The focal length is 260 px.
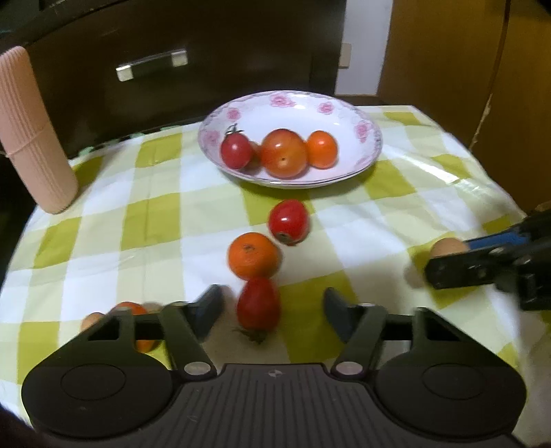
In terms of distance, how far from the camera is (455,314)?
0.503 feet

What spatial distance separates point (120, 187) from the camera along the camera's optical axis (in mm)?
238

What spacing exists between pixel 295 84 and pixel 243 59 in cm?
9.3

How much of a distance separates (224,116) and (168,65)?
0.110 metres

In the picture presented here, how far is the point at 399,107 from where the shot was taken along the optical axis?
1.123 feet

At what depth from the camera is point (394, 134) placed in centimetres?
28.9

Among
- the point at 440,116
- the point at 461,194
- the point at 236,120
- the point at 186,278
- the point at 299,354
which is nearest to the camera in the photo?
the point at 299,354

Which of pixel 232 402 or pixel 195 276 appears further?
pixel 195 276

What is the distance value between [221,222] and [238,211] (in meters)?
0.018

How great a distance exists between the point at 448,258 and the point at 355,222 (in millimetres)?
101

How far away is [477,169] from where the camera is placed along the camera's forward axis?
0.259 m

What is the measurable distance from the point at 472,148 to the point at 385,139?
1.646 ft

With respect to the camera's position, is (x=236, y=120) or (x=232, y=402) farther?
(x=236, y=120)

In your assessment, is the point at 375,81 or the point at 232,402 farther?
the point at 375,81

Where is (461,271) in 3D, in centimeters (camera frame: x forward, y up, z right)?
(10.4, -1.9, 9.4)

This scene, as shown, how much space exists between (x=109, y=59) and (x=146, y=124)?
12.0cm

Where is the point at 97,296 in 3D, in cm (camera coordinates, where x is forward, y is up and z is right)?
(16.0, -4.8, -13.7)

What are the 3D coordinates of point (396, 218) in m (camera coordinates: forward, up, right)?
(0.210, 0.013, 0.107)

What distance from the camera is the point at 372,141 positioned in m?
0.235

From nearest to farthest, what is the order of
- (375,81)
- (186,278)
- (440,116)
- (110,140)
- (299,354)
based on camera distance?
(299,354), (186,278), (110,140), (440,116), (375,81)

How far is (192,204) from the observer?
222 millimetres

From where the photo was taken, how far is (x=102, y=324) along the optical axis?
7.7 centimetres

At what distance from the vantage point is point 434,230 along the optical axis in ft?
0.657
